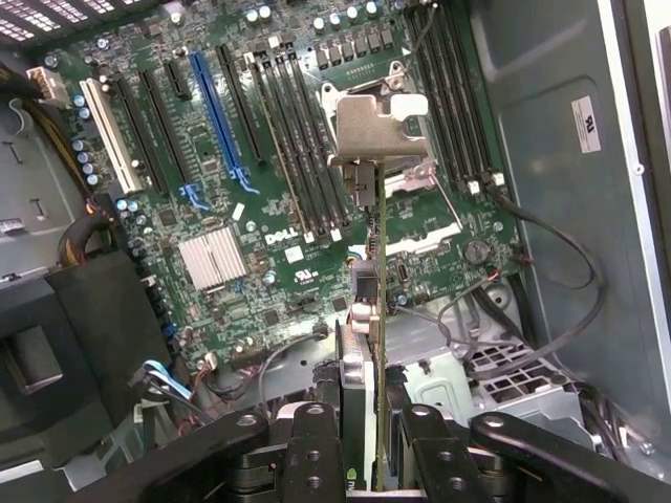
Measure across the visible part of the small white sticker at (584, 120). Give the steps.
Real size ~ 3.0 cm
Edges: (580, 99), (591, 152)
Size in pixels = sqrt((591 - 580)**2 + (152 - 99)**2) = 54 px
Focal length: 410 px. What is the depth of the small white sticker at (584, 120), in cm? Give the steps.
Distance from the camera = focal length * real size / size in pixels = 410 * 3.0 / 54 = 22.8 cm
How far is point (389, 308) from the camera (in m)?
0.35
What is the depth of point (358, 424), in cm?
11.8
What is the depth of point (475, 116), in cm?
32.6
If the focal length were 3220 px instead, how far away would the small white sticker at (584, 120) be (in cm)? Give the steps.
Distance from the camera = focal length * real size / size in pixels = 3220 * 3.0 / 54 = 178.9 cm
